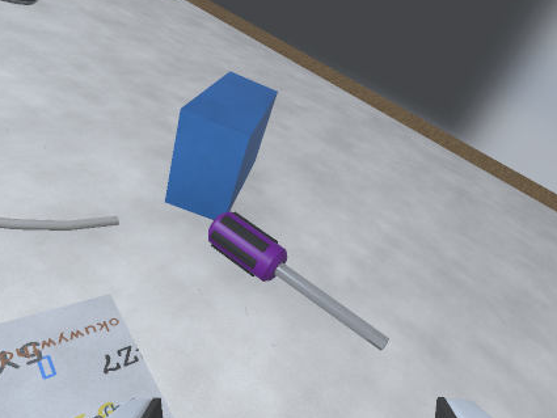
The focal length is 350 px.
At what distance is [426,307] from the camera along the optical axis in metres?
0.24

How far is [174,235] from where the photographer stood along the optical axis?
221 millimetres

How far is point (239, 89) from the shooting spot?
0.27 meters

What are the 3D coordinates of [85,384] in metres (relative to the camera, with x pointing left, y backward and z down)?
(0.074, -0.136, 0.069)

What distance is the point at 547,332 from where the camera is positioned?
10.56 inches

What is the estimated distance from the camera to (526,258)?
14.53 inches

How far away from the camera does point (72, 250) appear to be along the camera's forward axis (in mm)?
187

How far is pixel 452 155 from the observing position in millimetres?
609

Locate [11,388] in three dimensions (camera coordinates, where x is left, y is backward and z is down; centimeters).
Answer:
(9.6, -12.7, 6.5)

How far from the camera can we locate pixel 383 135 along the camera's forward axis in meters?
0.55

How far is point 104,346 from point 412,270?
8.73 inches

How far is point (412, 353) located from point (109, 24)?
54.8 centimetres

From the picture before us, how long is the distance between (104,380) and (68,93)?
0.27m
